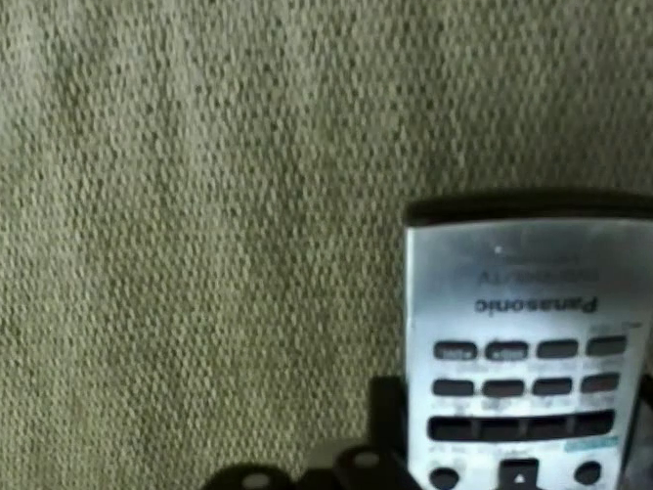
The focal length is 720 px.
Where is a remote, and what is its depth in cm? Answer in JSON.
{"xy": [533, 264], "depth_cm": 14.1}
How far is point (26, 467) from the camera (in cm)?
25.0
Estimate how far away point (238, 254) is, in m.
0.205
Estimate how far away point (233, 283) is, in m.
0.208
